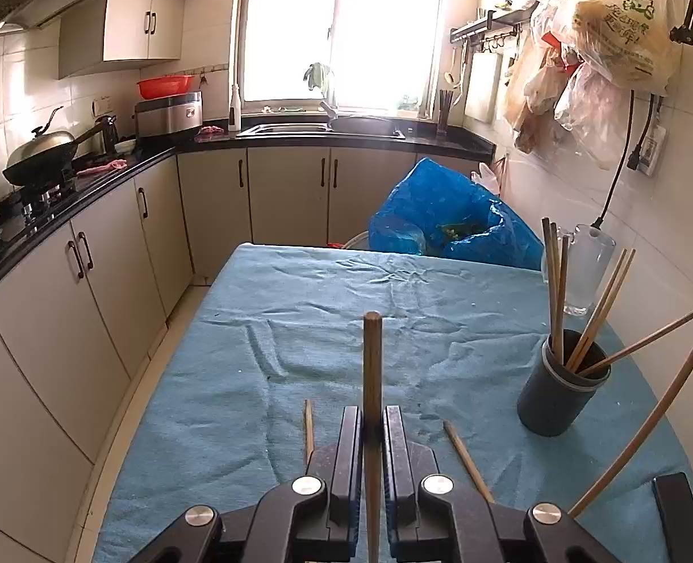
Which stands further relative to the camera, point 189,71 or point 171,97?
point 189,71

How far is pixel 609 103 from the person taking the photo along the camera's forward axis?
0.550 m

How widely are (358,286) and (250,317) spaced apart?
0.178 meters

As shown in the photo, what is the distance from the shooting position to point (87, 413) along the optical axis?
0.845 meters

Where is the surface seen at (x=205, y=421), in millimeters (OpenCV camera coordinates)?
(-151, 142, 323)

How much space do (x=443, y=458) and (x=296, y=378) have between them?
186 millimetres

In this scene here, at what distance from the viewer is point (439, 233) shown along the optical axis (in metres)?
0.918

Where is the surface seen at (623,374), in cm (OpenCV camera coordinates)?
(43.5, 13.2, 40.6)

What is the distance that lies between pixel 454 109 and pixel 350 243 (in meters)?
1.268

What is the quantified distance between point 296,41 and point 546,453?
220.4 centimetres

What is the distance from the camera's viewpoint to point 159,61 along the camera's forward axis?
1509 mm

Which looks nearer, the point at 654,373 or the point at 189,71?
the point at 654,373

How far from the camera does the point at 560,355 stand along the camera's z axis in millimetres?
316

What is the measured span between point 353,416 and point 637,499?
397 millimetres

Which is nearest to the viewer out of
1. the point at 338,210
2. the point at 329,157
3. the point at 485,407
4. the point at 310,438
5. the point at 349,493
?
the point at 349,493

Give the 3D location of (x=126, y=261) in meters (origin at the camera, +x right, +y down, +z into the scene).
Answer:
(-0.831, -0.102, 1.129)

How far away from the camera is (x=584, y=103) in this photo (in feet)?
1.894

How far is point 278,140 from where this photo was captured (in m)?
1.417

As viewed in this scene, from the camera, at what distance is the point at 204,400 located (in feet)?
1.139

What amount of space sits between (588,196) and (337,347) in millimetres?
774

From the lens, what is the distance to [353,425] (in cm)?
10.1

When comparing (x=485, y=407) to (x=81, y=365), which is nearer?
(x=485, y=407)

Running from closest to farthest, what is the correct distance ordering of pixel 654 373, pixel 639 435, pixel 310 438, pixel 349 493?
pixel 349 493
pixel 639 435
pixel 310 438
pixel 654 373
